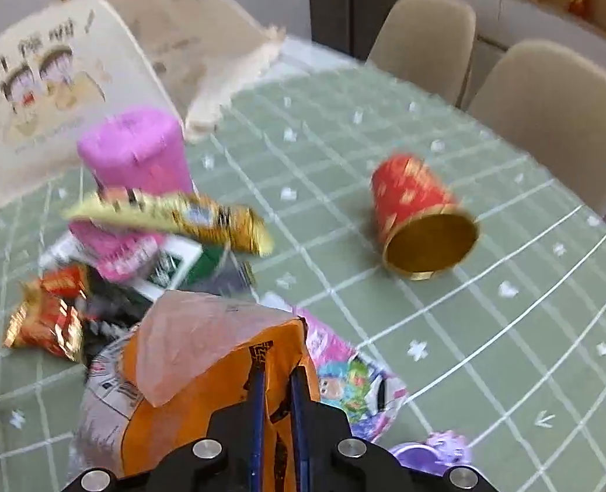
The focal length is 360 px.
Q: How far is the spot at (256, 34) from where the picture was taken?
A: I'd say 622 mm.
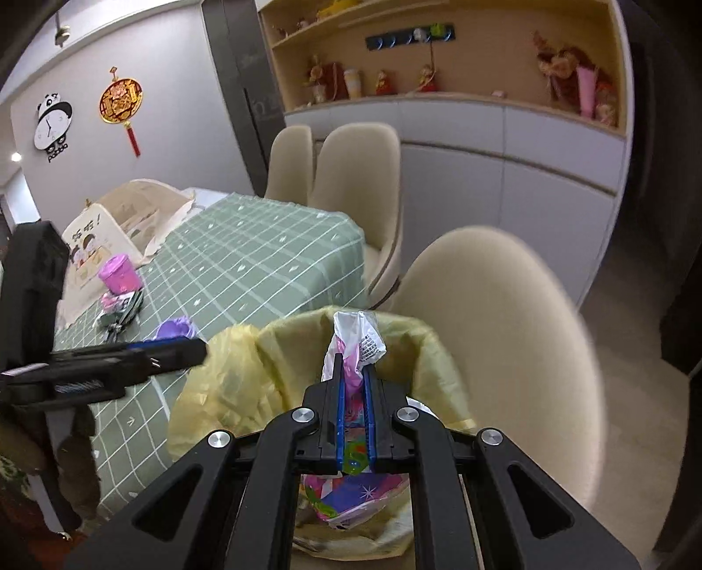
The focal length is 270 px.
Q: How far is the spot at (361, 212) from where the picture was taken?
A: I'd say 906 mm.
